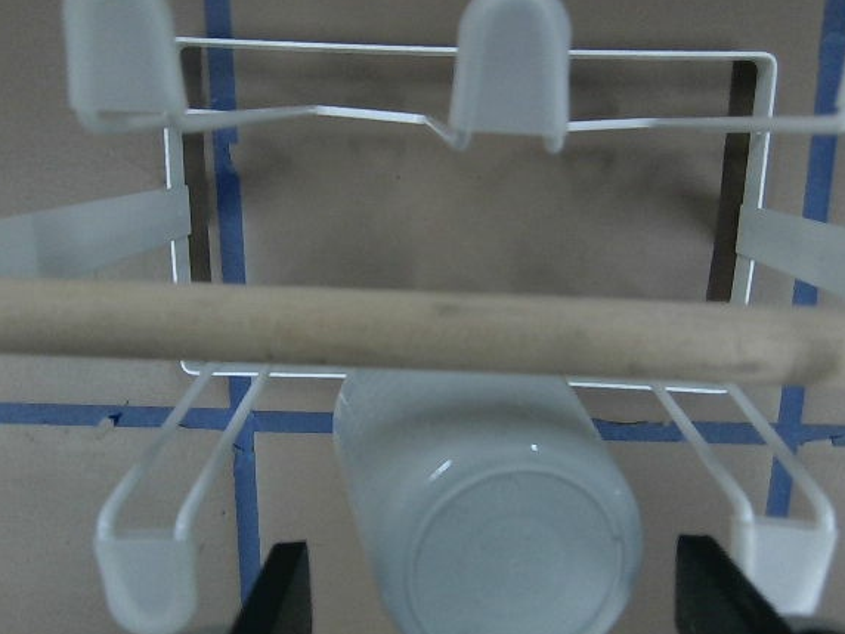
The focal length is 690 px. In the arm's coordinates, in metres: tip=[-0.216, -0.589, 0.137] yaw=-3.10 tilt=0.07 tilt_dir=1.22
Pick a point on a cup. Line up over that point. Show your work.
Cup: at (486, 543)
Going straight down, the gripper lands at: (489, 560)
Gap right in the image ~ -0.001 m
Gap up in the image ~ 0.016 m
Image right, in the arm's axes = (cos(yaw), sin(yaw)) = (cos(-3.10), sin(-3.10)) = (-0.999, -0.042)
Image up, in the arm's axes = (-sin(yaw), cos(yaw)) = (0.042, -0.999)
Move = gap right * image right + gap up * image up = -0.001 * (-0.999, -0.042) + 0.016 * (0.042, -0.999) = (0.002, -0.016) m
Goal = tip + move = (-0.216, -0.589) + (0.002, -0.016) = (-0.214, -0.605) m
Distance to move = sqrt(0.002**2 + (-0.016)**2) = 0.016 m
Lined up already (within 0.02 m)? 0.016 < 0.02, so yes
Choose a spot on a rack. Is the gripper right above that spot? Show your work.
Rack: at (511, 48)
Going straight down, the gripper lands at: (489, 560)
Gap right in the image ~ 0.004 m
Gap up in the image ~ 0.109 m
Image right, in the arm's axes = (cos(yaw), sin(yaw)) = (cos(-3.10), sin(-3.10)) = (-0.999, -0.042)
Image up, in the arm's axes = (-sin(yaw), cos(yaw)) = (0.042, -0.999)
Move = gap right * image right + gap up * image up = 0.004 * (-0.999, -0.042) + 0.109 * (0.042, -0.999) = (0.001, -0.109) m
Goal = tip + move = (-0.216, -0.589) + (0.001, -0.109) = (-0.215, -0.698) m
Distance to move = sqrt(0.001**2 + (-0.109)**2) = 0.109 m
Lined up (within 0.02 m)? 0.109 >= 0.02, so no
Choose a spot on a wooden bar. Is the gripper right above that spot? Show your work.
Wooden bar: at (405, 328)
Going straight down, the gripper lands at: (489, 560)
Gap right in the image ~ -0.014 m
Gap up in the image ~ 0.064 m
Image right, in the arm's axes = (cos(yaw), sin(yaw)) = (cos(-3.10), sin(-3.10)) = (-0.999, -0.042)
Image up, in the arm's axes = (-sin(yaw), cos(yaw)) = (0.042, -0.999)
Move = gap right * image right + gap up * image up = -0.014 * (-0.999, -0.042) + 0.064 * (0.042, -0.999) = (0.017, -0.063) m
Goal = tip + move = (-0.216, -0.589) + (0.017, -0.063) = (-0.199, -0.652) m
Distance to move = sqrt(0.017**2 + (-0.063)**2) = 0.065 m
Lined up (within 0.02 m)? 0.065 >= 0.02, so no
